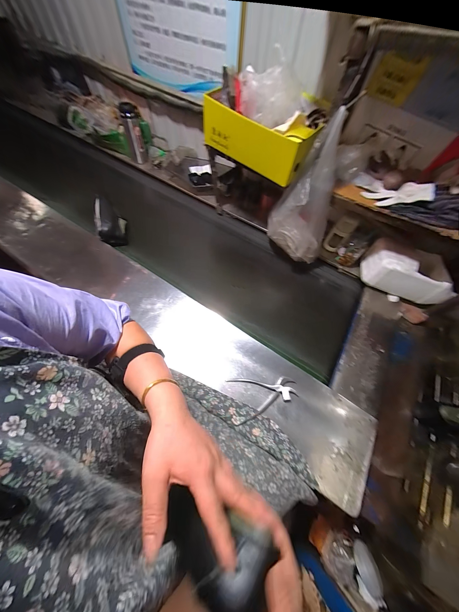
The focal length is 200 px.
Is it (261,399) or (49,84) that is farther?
(49,84)

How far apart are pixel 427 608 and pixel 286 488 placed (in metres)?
0.73

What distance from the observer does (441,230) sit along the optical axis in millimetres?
521

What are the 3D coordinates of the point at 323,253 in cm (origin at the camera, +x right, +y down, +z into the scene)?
(39.9, -22.2, 83.6)

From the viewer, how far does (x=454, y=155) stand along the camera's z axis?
1.937 feet

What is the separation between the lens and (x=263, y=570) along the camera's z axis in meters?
0.20

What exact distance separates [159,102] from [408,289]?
4.376 ft

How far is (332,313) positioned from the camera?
2.361ft

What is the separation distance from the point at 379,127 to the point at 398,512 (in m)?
1.10

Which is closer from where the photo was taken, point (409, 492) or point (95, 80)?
point (409, 492)

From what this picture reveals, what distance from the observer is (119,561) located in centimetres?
21.0

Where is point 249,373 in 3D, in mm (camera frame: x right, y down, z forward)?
(58, 190, 558)

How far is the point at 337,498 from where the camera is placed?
0.44 m

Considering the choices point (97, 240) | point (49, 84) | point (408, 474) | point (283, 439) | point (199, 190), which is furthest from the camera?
point (49, 84)

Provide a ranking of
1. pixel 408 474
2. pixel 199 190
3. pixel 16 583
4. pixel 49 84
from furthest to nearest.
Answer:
pixel 49 84, pixel 199 190, pixel 408 474, pixel 16 583

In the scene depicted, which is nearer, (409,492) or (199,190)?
(409,492)

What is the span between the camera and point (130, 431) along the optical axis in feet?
0.99

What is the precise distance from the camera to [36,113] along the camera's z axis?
1198 mm

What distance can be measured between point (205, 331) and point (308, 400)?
342mm

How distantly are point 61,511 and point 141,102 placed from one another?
1429mm

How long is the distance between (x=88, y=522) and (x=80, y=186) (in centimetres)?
151.8

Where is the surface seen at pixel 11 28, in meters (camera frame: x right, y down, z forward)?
(-1.093, -1.391, 0.990)

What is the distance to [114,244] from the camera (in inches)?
30.57
